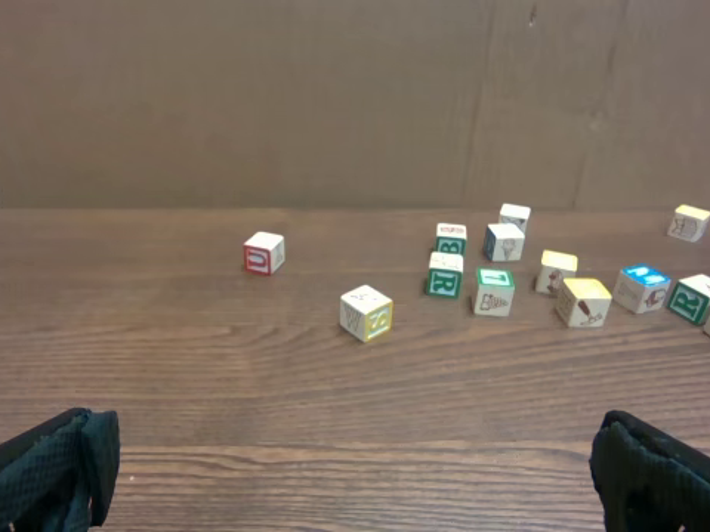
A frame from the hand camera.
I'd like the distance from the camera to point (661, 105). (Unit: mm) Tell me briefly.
About 582 mm.

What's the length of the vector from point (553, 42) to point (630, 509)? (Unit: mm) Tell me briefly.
571 mm or so.

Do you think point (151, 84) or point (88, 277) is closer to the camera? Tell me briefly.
Going with point (88, 277).

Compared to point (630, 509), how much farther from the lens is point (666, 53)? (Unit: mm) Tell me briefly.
Around 469 mm, I think.

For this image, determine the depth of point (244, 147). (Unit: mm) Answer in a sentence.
Its depth is about 606 mm.

